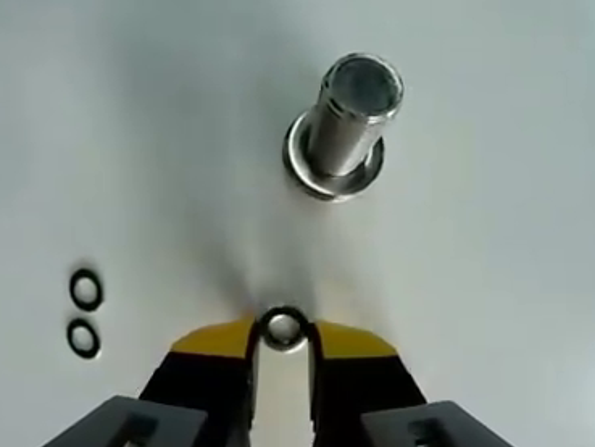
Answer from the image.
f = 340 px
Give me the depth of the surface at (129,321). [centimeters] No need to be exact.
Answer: 13
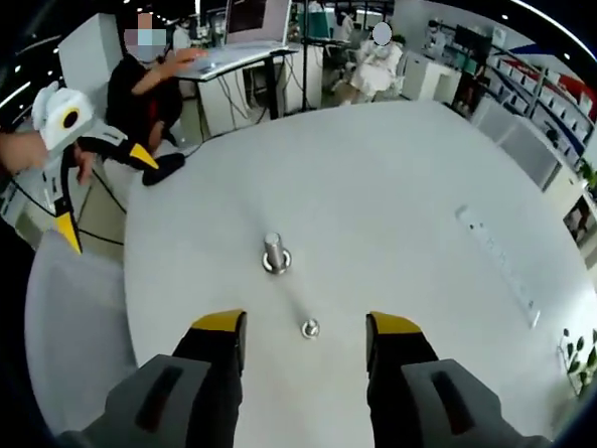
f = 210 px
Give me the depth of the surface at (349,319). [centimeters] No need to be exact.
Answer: 23
